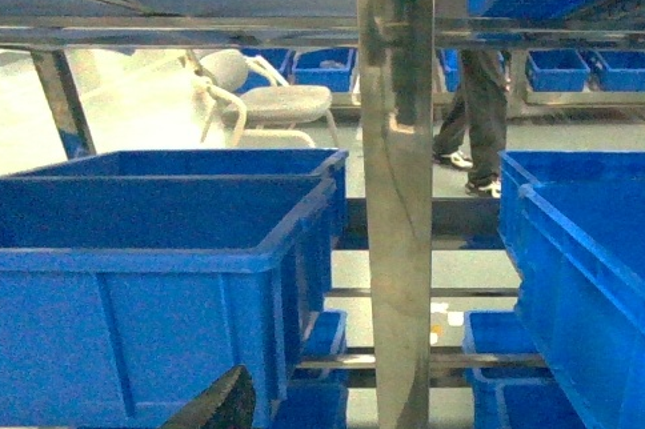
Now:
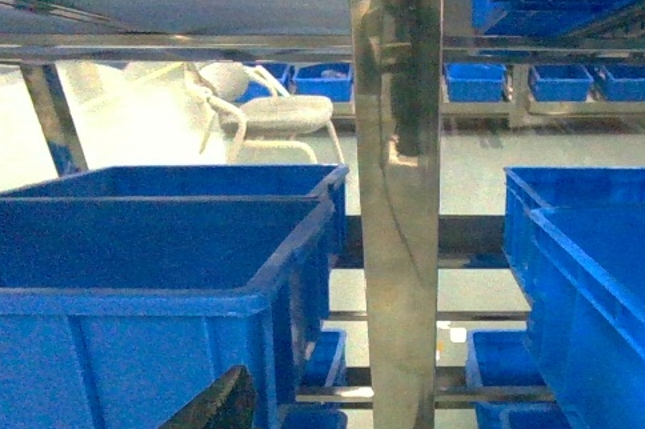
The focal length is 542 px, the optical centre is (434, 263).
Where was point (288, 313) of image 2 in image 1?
[294, 281]
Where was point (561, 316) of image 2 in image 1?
[549, 281]
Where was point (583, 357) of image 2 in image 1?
[568, 317]
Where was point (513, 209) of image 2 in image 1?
[508, 191]
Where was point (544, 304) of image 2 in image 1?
[533, 272]
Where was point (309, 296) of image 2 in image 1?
[314, 265]
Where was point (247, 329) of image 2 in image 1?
[258, 285]
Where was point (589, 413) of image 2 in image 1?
[574, 368]
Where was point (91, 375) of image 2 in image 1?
[115, 328]
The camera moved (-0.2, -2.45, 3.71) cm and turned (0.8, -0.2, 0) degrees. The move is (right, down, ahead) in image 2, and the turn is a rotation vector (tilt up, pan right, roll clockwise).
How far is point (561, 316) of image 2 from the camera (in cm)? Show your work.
Match in image 1: (549, 281)
Lens distortion: small
Corrected for the turn = (549, 281) rotated by (-0.8, 0.2, 0) degrees = (551, 289)
Parallax in y = 289 - 316 = -27 px
Pixels from centre = 289 - 263 = 26 px
Depth = (focal length × move down - pixels from centre × move ahead) / parallax = (542 × (-2.45) - 26 × 3.71) / (-27) = (-1327.9 - 96.46) / (-27) = -1424.36 / (-27) = 52.8 cm
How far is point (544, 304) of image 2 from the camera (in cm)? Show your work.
Match in image 1: (533, 272)
Lens distortion: small
Corrected for the turn = (533, 272) rotated by (-0.8, 0.2, 0) degrees = (535, 280)
Parallax in y = 280 - 304 = -24 px
Pixels from centre = 280 - 263 = 17 px
Depth = (focal length × move down - pixels from centre × move ahead) / parallax = (542 × (-2.45) - 17 × 3.71) / (-24) = (-1327.9 - 63.07) / (-24) = -1390.97 / (-24) = 58.0 cm
